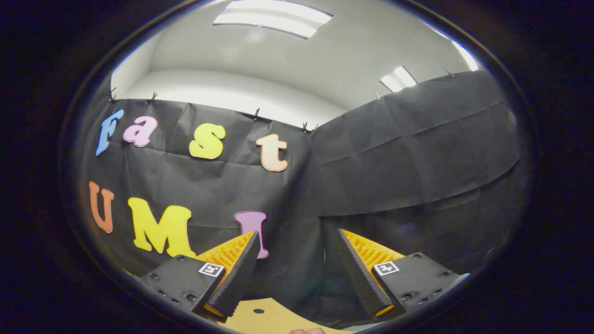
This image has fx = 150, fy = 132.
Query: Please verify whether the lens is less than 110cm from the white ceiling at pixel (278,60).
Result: no
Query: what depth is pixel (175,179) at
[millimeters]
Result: Approximately 688mm.
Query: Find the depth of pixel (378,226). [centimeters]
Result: I'd estimate 77.5cm.
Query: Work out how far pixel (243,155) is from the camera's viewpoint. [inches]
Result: Close to 42.2in.
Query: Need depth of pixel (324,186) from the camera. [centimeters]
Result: The depth is 122.6cm.
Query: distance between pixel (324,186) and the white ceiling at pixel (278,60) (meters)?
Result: Looks like 2.824m.
